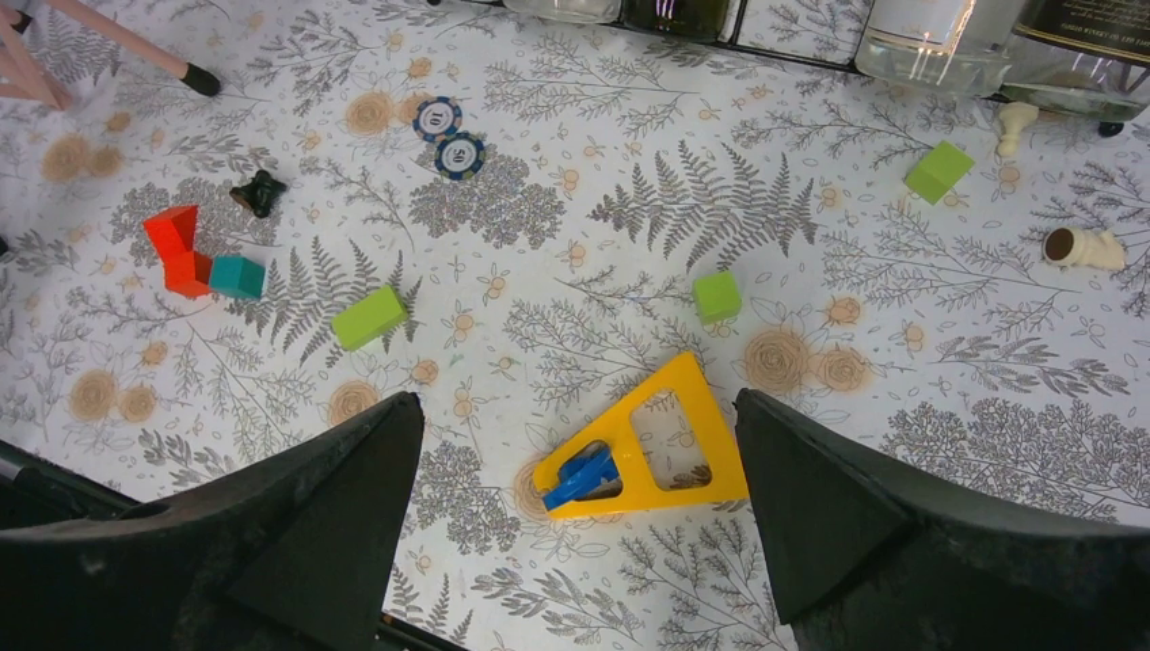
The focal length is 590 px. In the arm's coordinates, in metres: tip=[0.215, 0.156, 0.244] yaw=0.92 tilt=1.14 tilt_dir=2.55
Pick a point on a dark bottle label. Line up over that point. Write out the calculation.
Dark bottle label: at (1100, 27)
Going straight down, the gripper lands at: (634, 453)
Error right in the picture ≈ 0.265 m
Error up in the picture ≈ 0.220 m
Picture right, in the arm's axes = (cos(yaw), sin(yaw)) = (cos(0.92), sin(0.92)) = (0.606, 0.796)
Picture up, in the arm's axes = (-sin(yaw), cos(yaw)) = (-0.796, 0.606)
Move = error right · picture right + error up · picture up = 0.265 · (0.606, 0.796) + 0.220 · (-0.796, 0.606) = (-0.015, 0.344) m
Goal = tip + move = (0.215, 0.156) + (-0.015, 0.344) = (0.200, 0.500) m
Length of the move = √((-0.015)² + 0.344²) = 0.344 m
Lined up before moving (within 0.02 m)? 0.344 ≥ 0.02, so no
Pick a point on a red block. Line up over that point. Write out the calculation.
Red block: at (170, 227)
Going straight down, the gripper lands at: (634, 453)
Error right in the picture ≈ -0.350 m
Error up in the picture ≈ 0.174 m
Picture right, in the arm's axes = (cos(yaw), sin(yaw)) = (cos(0.92), sin(0.92)) = (0.606, 0.796)
Picture up, in the arm's axes = (-sin(yaw), cos(yaw)) = (-0.796, 0.606)
Move = error right · picture right + error up · picture up = -0.350 · (0.606, 0.796) + 0.174 · (-0.796, 0.606) = (-0.351, -0.173) m
Goal = tip + move = (0.215, 0.156) + (-0.351, -0.173) = (-0.136, -0.017) m
Length of the move = √((-0.351)² + (-0.173)²) = 0.391 m
Lined up before moving (within 0.02 m)? 0.391 ≥ 0.02, so no
